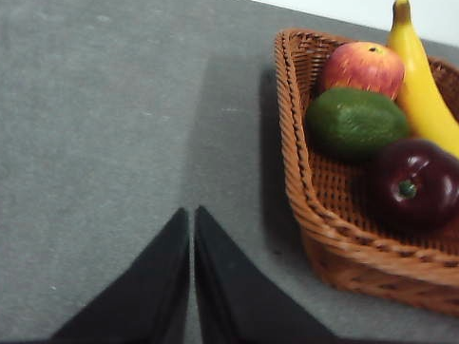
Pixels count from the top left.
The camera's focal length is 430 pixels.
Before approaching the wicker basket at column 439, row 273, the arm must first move 11.3 cm right and 6.7 cm down.
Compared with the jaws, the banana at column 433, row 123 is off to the right.
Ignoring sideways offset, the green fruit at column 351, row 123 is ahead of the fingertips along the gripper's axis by 19.2 cm.
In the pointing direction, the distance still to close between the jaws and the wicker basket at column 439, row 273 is 5.8 cm.
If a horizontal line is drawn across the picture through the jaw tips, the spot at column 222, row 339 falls below it.
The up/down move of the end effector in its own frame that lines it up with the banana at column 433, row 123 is 5.8 cm down.
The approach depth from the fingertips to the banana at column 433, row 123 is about 22.5 cm.
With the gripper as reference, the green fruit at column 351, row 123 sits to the right.
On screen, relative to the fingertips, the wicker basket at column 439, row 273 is lower.
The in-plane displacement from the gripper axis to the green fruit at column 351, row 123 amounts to 11.6 cm right and 4.5 cm down.
